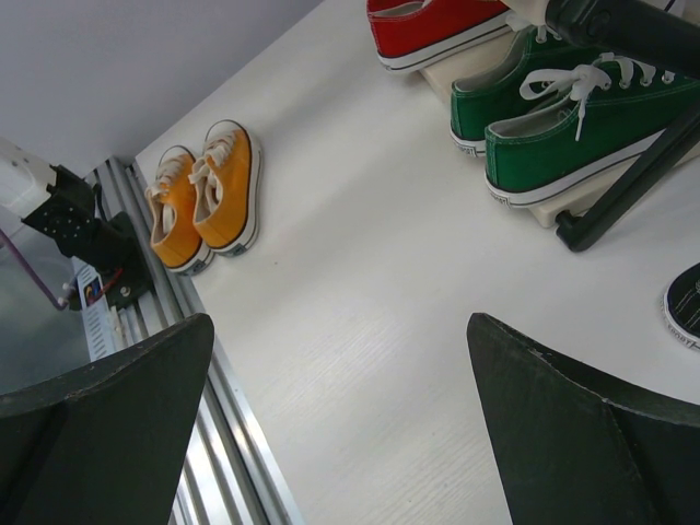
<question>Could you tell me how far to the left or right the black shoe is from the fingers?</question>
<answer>Close to 23.9 centimetres to the right.</answer>
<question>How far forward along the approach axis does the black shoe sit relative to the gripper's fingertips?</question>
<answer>9.4 centimetres in the pointing direction.</answer>
